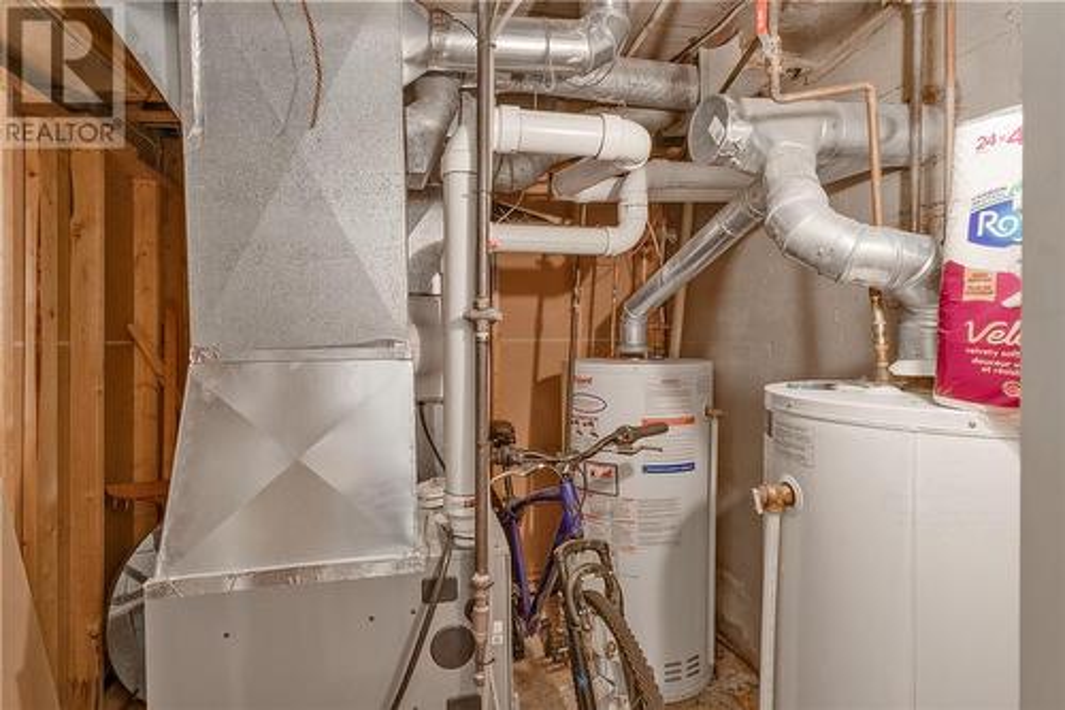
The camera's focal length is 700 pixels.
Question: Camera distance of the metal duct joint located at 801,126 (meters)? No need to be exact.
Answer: I'd say 1.70 meters.

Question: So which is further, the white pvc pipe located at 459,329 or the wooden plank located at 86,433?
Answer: That would be the wooden plank.

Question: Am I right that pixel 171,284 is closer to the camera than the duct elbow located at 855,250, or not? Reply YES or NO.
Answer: NO

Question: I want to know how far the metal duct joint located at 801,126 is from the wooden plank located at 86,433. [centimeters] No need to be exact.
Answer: Looks like 221 centimeters.

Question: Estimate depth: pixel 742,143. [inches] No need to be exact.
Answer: Looks like 66 inches.

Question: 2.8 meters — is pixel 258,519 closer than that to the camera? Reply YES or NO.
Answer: YES

